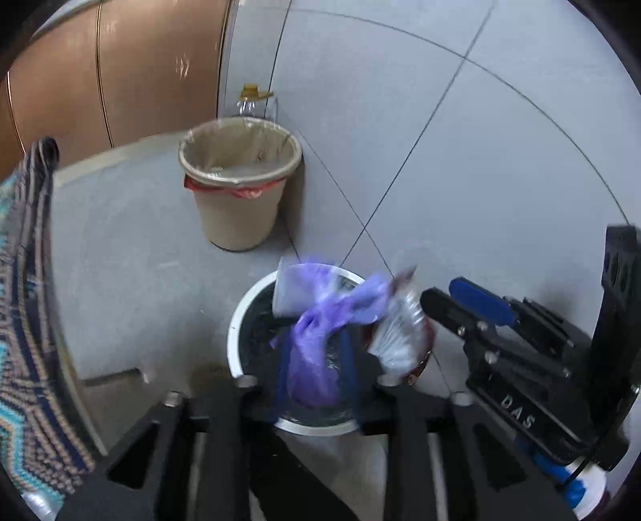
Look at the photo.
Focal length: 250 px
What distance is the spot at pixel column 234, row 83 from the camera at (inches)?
21.5 in
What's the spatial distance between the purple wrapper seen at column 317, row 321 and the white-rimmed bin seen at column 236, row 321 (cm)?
21.8 cm
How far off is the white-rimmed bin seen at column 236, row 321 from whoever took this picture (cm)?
29.7 cm
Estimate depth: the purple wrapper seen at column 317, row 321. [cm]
10.9 cm
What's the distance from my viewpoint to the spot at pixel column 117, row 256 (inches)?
21.2 in
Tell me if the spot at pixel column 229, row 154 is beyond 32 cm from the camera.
Yep
